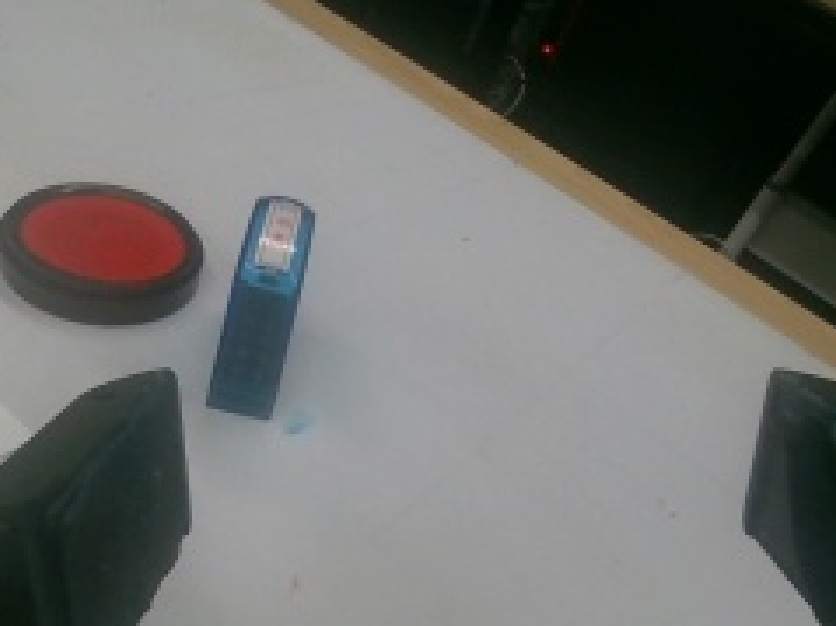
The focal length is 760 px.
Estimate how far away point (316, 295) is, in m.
0.306
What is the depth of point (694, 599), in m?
0.252
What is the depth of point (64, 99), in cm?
35.6
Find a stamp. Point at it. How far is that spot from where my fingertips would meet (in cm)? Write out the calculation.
Where the fingertips would meet: pixel (467, 435), depth ≈ 11.2 cm
Stamp: pixel (264, 302), depth ≈ 21.9 cm
Forward = object depth - fingertip depth = 21.9 - 11.2 = 10.7 cm
Right of the fingertips ≈ -5.0 cm
Down from the fingertips ≈ -3.2 cm
Total distance = √(forward² + right² + down²) = √(10.7² + (-5.0)² + (-3.2)²) = 12.2 cm
